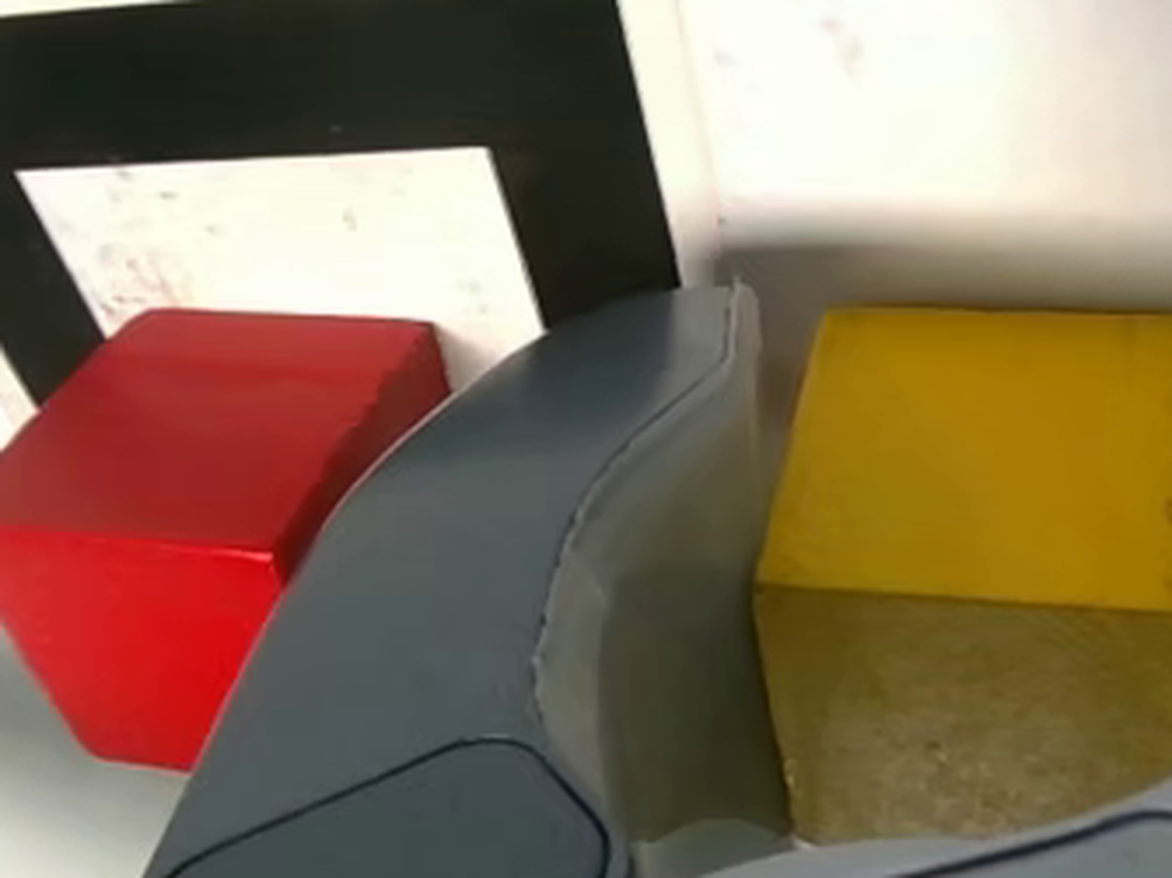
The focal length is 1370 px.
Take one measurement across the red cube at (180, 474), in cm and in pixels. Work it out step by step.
True size: about 5.0 cm
Opposite edges: (40, 679), (289, 316)
Size in pixels = sqrt((289 - 40)^2 + (679 - 316)^2) = 440 px
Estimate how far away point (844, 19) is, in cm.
12.7
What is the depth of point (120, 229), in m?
0.16
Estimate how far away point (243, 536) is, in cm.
13.4
